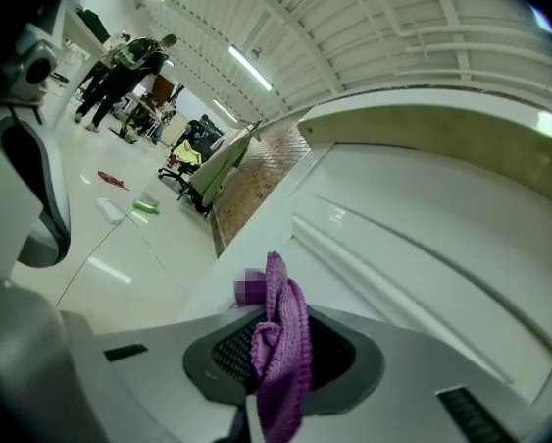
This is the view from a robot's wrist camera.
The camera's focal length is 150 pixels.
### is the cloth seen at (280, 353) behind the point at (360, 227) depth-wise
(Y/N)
N

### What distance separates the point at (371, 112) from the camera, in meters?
0.114 m

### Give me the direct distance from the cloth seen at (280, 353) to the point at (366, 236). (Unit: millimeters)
96 mm

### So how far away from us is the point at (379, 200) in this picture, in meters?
0.106 m

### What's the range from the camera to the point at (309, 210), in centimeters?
15.5 cm

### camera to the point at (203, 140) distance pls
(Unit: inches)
96.8 in

